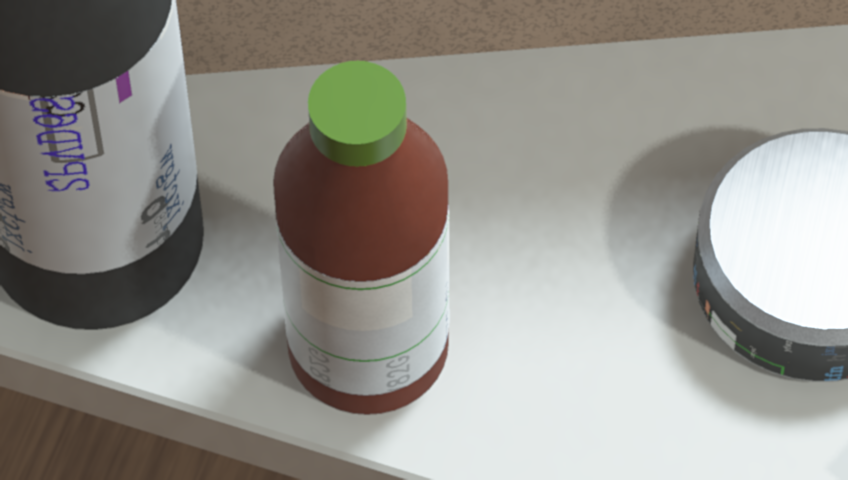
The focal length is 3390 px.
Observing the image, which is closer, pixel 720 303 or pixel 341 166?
pixel 341 166

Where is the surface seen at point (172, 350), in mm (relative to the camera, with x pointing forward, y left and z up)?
(1164, 86, -38)

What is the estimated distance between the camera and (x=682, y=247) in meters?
1.18

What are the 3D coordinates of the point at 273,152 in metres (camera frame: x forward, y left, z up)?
(1.204, 0.053, 0.031)

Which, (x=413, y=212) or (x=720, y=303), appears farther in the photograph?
(x=720, y=303)

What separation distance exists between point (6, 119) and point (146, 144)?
0.05 metres

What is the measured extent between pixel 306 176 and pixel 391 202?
1.09 inches

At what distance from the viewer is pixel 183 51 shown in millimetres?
1207

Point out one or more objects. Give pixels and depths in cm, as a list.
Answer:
- bottle [363, 245]: 105.5 cm

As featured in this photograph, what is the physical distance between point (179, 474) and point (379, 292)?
782mm

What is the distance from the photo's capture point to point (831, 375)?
1.15 metres

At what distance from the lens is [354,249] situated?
1.06 metres

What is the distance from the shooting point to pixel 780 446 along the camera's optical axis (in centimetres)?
114.4

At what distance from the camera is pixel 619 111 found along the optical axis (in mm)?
1211

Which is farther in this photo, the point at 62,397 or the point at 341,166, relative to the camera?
the point at 62,397

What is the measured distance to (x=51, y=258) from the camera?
3.698 ft

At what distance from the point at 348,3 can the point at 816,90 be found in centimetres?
17.2

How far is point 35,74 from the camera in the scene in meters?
1.03
